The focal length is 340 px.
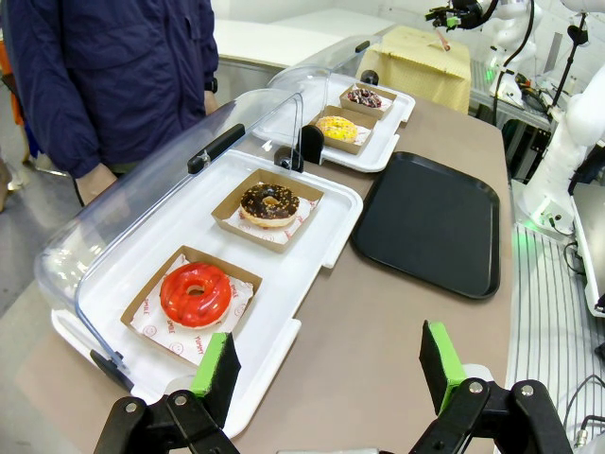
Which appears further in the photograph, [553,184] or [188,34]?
[553,184]

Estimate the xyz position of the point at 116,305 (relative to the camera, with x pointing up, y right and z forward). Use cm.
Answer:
(-8.3, -26.7, 41.6)

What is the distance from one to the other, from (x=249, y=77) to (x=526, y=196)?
0.950m

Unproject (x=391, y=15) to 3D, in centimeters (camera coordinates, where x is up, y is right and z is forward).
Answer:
(173.9, 62.5, 213.6)

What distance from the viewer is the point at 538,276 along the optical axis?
0.726 metres

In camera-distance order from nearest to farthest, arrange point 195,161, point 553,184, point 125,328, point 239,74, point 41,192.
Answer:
point 195,161, point 125,328, point 553,184, point 239,74, point 41,192

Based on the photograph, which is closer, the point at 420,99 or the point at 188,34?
the point at 188,34

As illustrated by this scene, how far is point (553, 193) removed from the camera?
80.8 cm

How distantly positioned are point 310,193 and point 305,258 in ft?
0.440

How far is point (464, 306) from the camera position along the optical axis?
480 mm

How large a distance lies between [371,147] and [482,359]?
51.2 centimetres

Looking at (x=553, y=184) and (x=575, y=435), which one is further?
(x=553, y=184)

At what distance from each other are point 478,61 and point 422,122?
1964 mm

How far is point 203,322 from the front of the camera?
393mm

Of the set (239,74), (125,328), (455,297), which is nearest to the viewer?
(125,328)

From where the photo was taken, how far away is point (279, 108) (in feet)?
1.471

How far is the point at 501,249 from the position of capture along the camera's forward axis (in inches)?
22.65

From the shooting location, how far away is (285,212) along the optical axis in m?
0.531

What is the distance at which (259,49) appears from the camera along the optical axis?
1.027 metres

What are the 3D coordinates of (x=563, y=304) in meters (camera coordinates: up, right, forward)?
(-0.146, 0.629, 0.672)

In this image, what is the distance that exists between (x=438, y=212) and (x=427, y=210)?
0.072 ft

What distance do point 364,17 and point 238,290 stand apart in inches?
88.83

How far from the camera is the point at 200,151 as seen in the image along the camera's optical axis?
32.1cm
